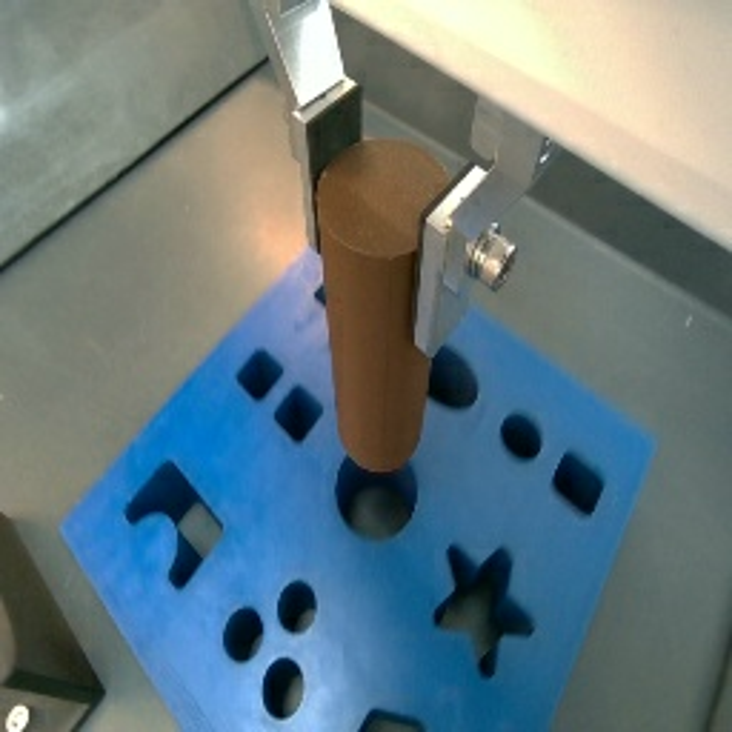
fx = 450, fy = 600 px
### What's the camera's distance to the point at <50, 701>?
21.2 centimetres

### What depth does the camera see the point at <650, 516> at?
27.5 centimetres

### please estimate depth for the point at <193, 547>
25.0 centimetres

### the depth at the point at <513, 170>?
10.6 centimetres

